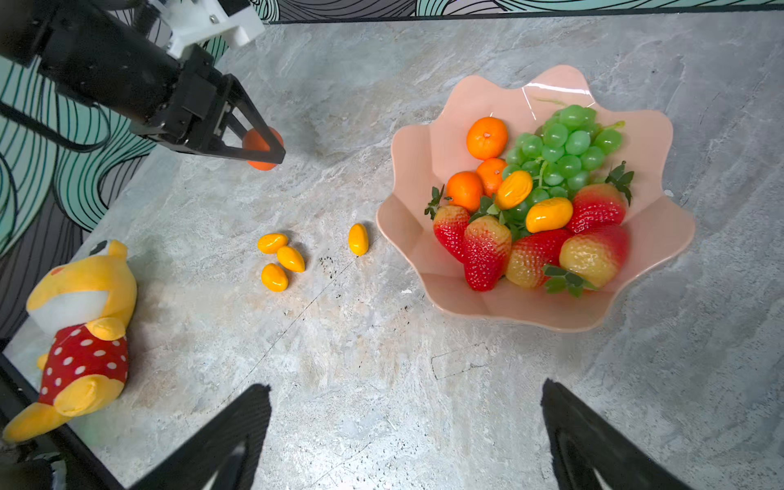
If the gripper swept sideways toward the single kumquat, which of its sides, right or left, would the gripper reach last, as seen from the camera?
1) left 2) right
1) left
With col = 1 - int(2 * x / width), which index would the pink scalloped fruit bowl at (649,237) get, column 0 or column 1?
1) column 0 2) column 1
1) column 0
